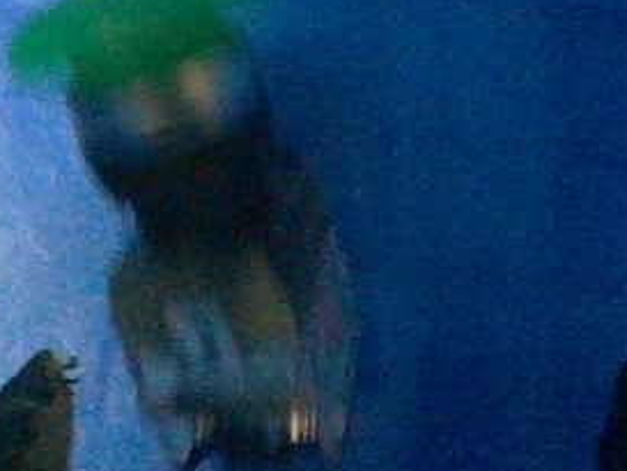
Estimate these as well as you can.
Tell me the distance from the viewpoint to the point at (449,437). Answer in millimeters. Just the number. 196
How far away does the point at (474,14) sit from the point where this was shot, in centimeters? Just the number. 21.3
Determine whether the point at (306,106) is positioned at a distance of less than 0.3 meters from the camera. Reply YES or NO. YES.
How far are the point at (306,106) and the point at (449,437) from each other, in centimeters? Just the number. 7.6
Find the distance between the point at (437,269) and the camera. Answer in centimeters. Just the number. 20.2
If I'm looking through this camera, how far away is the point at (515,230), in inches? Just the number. 8.1
